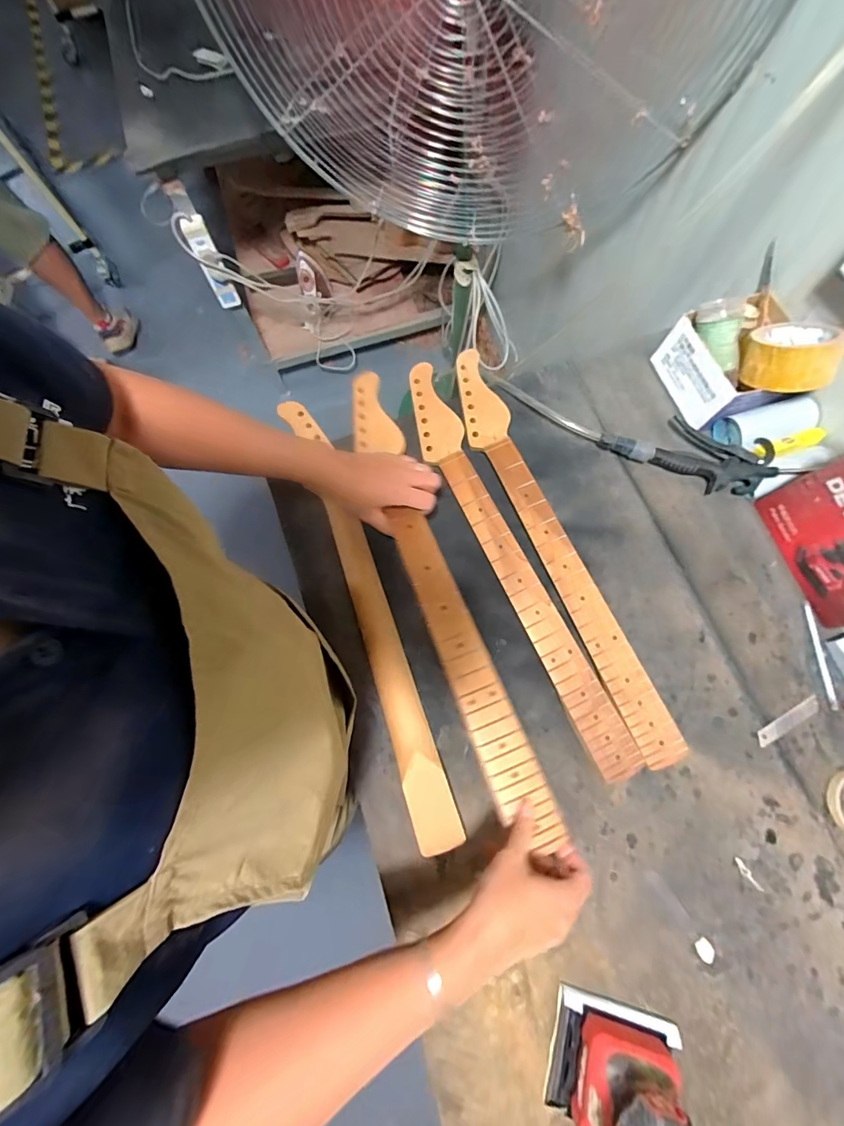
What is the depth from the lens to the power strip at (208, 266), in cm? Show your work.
Edges: (187, 217), (232, 309)
Physical size across the view ≈ 27.1 cm
Apparent size = √((232 - 187)² + (309 - 217)²) = 102 px
Focal length ≈ 430 px
Distance = focal length × physical size / apparent size = 430 × 27.1 / 102 = 114.2 cm
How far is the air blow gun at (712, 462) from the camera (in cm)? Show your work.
Edges: (594, 442), (803, 472)
Physical size across the view ≈ 31.1 cm
Apparent size = √((803 - 594)² + (472 - 442)²) = 211 px
Distance = focal length × physical size / apparent size = 430 × 31.1 / 211 = 63.4 cm
